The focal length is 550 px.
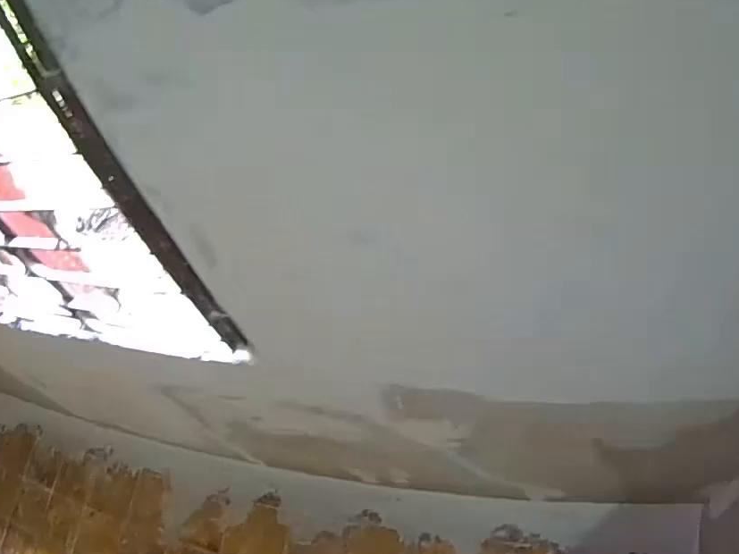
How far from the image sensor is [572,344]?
684 millimetres

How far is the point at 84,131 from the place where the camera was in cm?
55.3

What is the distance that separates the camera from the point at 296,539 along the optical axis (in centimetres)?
153.9

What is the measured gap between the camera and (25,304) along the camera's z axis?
1.143 metres

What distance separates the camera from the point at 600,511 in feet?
4.866

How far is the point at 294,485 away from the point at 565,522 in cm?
85.8

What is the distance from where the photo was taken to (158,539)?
162.8cm

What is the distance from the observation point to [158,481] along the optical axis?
5.686 ft

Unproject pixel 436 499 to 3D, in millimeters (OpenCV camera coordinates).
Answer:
(200, 689, 1589)

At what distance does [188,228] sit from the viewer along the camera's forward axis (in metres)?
0.632

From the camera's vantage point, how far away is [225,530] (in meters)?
1.611

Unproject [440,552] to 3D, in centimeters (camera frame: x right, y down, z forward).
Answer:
(19.8, 80.1, 144.4)

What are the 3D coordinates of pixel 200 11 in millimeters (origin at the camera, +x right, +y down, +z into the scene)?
(-132, -203, 374)
